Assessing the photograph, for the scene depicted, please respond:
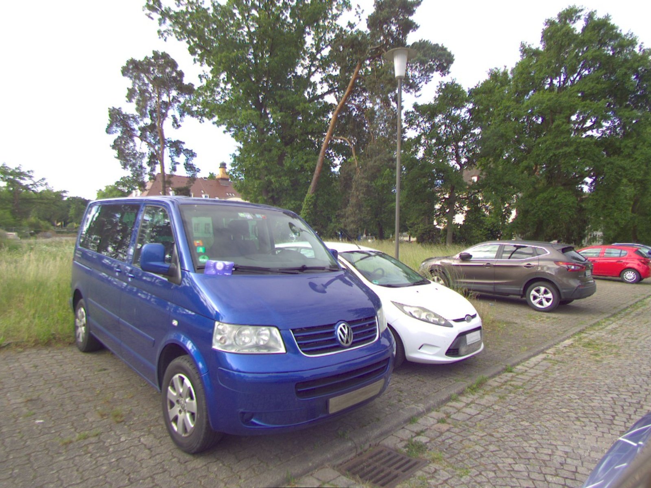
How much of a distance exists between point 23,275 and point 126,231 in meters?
3.81

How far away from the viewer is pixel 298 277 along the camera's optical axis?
3307mm

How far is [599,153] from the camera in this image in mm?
42238

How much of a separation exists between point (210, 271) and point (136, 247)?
124 cm

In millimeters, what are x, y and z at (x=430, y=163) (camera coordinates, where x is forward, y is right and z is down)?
(37418, 9572, -7134)

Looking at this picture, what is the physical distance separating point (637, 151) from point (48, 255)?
5070cm

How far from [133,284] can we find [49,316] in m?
3.10

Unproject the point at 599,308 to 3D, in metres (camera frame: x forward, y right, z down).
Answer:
(10.00, 6.53, 1.48)

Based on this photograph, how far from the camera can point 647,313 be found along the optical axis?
9619 mm

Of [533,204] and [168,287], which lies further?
[533,204]

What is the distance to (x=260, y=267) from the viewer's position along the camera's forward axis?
324 centimetres

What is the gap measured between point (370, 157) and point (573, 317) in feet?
84.6

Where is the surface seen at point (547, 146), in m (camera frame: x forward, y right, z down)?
(43.44, 23.16, -9.89)

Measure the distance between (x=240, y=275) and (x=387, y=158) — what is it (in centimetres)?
3069

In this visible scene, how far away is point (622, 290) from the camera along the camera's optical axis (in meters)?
13.6

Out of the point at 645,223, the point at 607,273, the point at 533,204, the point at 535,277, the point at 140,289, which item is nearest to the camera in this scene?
the point at 140,289

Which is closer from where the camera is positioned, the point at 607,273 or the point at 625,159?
the point at 607,273

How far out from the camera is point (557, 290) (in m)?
9.39

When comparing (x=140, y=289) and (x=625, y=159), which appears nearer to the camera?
(x=140, y=289)

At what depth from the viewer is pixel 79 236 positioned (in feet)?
18.0

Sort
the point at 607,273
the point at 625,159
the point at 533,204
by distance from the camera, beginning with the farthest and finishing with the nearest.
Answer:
1. the point at 533,204
2. the point at 625,159
3. the point at 607,273

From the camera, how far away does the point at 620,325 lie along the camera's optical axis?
26.8 ft

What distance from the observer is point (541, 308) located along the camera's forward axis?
376 inches
